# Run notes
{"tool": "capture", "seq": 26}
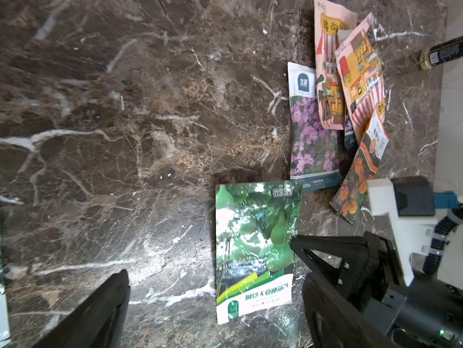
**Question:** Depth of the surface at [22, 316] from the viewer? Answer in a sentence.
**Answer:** In this image, the depth of the surface at [22, 316] is roughly 151 mm.

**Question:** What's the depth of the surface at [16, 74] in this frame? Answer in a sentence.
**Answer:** The distance between the lens and the surface at [16, 74] is 139 mm.

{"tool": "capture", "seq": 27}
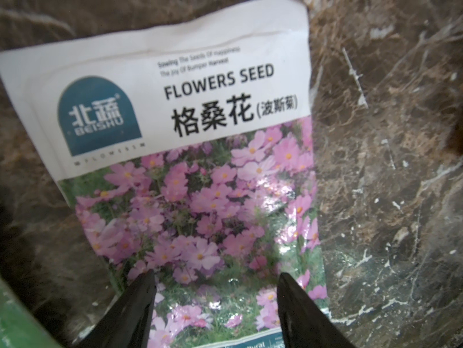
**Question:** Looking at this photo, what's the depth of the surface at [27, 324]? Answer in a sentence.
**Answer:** The camera depth at the surface at [27, 324] is 73 mm.

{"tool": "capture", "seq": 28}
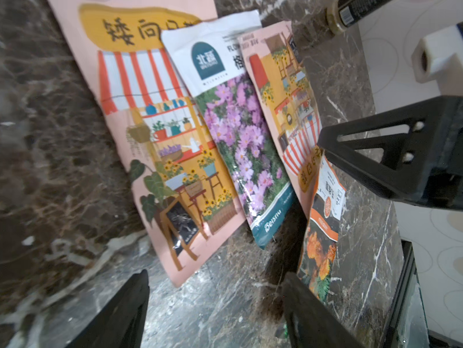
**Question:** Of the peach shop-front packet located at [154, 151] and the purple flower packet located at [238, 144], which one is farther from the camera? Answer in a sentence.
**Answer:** As for the purple flower packet located at [238, 144] and the peach shop-front packet located at [154, 151], the farther away is the purple flower packet.

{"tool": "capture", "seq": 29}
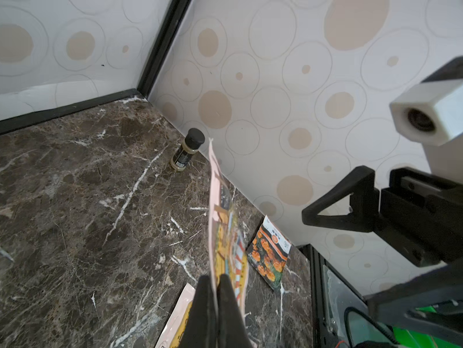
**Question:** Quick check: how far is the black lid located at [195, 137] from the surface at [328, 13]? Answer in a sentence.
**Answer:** The black lid located at [195, 137] and the surface at [328, 13] are 359 mm apart.

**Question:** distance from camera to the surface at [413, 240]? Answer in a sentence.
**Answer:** The camera depth at the surface at [413, 240] is 184 mm.

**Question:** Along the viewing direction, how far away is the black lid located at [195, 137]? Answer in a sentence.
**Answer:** From where the picture was taken, the black lid located at [195, 137] is about 410 mm away.

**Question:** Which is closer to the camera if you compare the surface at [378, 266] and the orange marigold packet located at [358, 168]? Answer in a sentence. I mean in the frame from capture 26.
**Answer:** Between the surface at [378, 266] and the orange marigold packet located at [358, 168], the lens is nearest to the surface at [378, 266].

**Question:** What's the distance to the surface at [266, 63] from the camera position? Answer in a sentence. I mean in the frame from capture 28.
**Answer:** Seen from the camera, the surface at [266, 63] lies at a depth of 182 mm.

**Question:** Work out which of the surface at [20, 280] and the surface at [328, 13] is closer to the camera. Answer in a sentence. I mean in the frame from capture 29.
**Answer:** Of the surface at [20, 280] and the surface at [328, 13], the one in front from the camera's view is the surface at [20, 280].

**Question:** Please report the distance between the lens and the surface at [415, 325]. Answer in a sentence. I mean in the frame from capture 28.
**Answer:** The estimated depth of the surface at [415, 325] from the camera is 489 mm.

